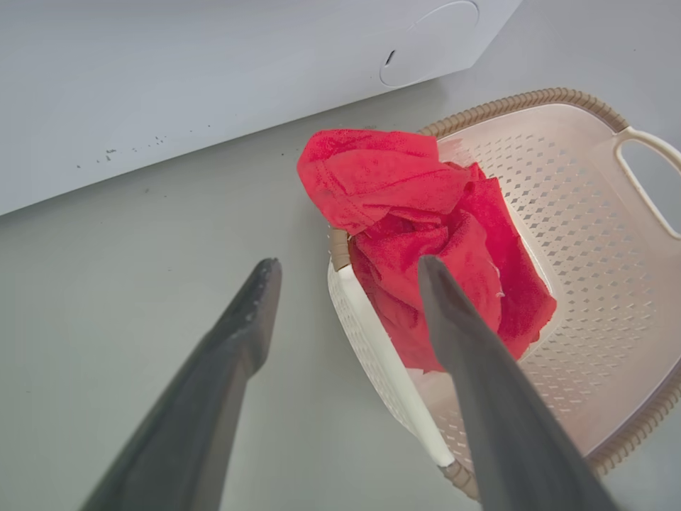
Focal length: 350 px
Input: From the camera, how far is the point at (256, 478)? Reply in plain English.
Output: In this image, the depth of the point at (256, 478) is roughly 318 mm.
Input: how far away is the point at (645, 460) from the camera in this shot
Reply in plain English.
Output: From the lens, the point at (645, 460) is about 380 mm away.
Input: Please report the distance between the lens and the point at (152, 260). Reply in plain English.
Output: The z-distance from the camera to the point at (152, 260) is 347 mm.
Input: How far away does the point at (234, 86) sit from the point where this was shot? Reply in plain English.
Output: The estimated depth of the point at (234, 86) from the camera is 294 mm.
